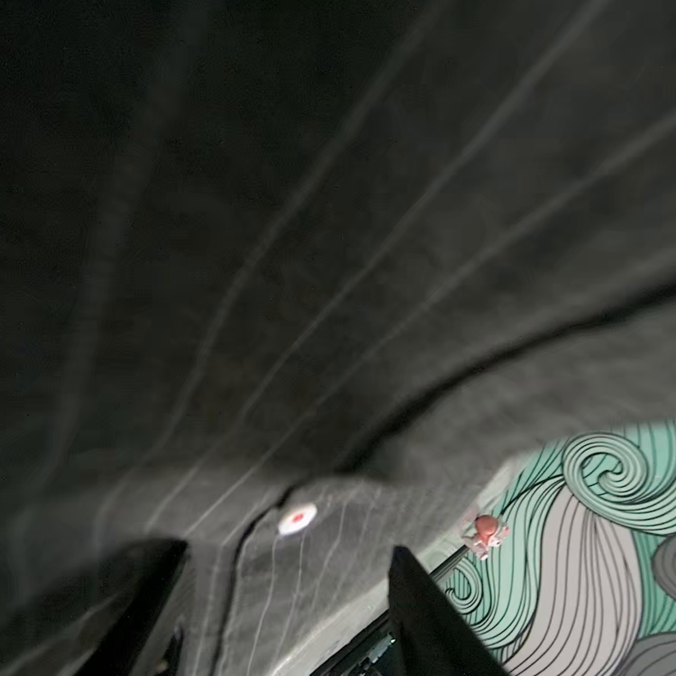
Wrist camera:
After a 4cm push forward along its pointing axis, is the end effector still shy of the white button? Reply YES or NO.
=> NO.
